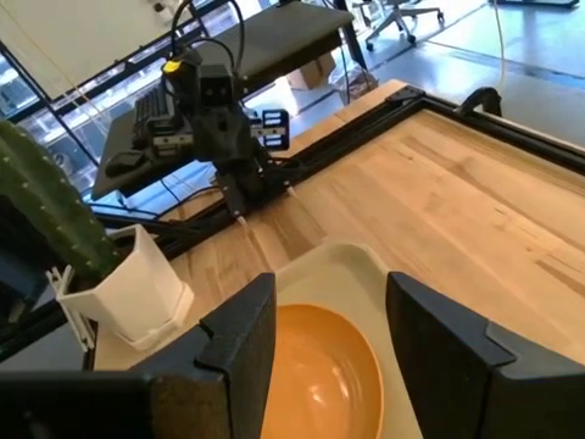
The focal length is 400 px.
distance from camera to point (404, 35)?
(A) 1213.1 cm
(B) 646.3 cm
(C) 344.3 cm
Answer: (C)
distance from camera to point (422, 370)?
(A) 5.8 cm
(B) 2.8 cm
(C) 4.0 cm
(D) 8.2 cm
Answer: (D)
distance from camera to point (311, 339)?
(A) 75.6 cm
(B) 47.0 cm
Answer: (B)
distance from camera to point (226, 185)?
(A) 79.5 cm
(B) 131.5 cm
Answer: (A)
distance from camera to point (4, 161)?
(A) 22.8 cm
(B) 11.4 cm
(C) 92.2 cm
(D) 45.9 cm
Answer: (D)
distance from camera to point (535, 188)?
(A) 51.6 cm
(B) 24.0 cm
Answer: (A)
